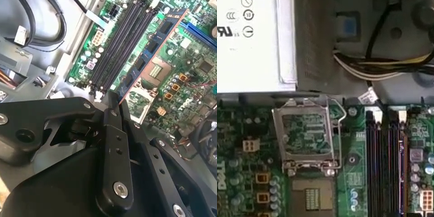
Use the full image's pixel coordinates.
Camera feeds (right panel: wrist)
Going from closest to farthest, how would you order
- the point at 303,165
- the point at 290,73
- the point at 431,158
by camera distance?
the point at 290,73
the point at 431,158
the point at 303,165

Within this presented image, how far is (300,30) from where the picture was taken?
0.550 ft

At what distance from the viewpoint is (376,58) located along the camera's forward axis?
294 mm

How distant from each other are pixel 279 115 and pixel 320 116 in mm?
38

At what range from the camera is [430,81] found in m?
0.296

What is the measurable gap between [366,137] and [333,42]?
0.087 metres

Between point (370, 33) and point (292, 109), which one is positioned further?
point (370, 33)

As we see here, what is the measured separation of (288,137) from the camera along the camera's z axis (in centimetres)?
29.6

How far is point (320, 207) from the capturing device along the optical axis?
1.001 ft

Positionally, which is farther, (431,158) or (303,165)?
(303,165)

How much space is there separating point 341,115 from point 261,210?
11.7cm

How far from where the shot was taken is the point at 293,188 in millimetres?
306

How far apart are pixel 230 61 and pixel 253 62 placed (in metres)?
0.011

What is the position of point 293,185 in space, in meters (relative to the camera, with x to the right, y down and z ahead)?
(-0.029, 0.071, 0.306)

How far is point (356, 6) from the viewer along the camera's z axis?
0.999 ft

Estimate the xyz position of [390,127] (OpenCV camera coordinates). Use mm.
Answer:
(56, 17, 282)

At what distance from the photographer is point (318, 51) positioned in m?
0.215
